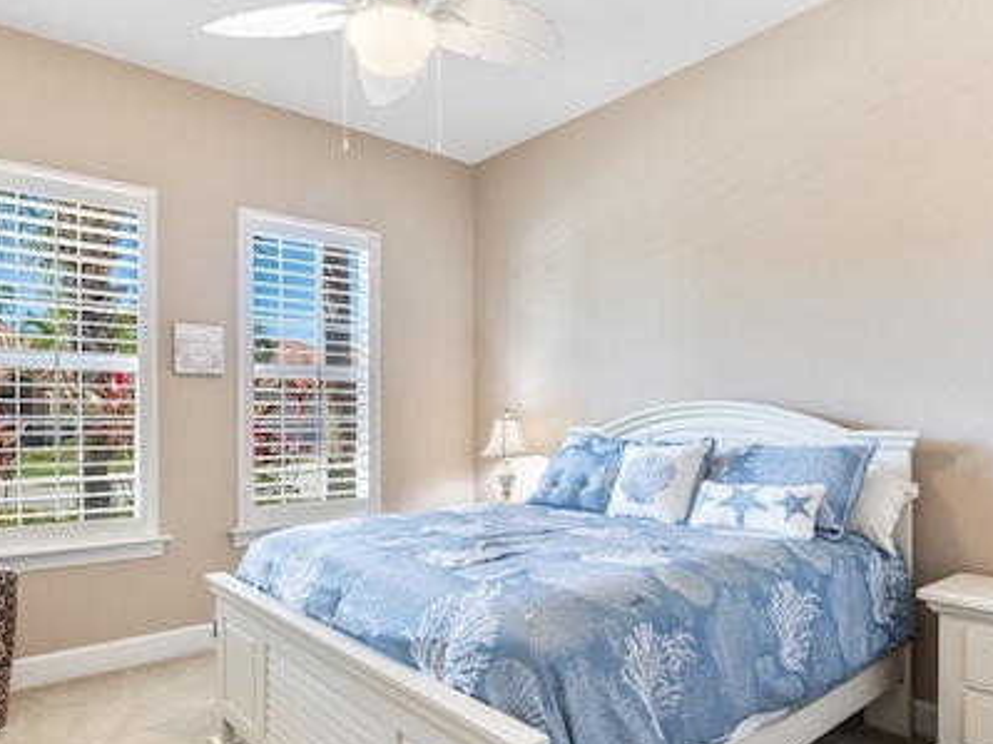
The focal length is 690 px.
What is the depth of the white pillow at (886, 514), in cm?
259.4
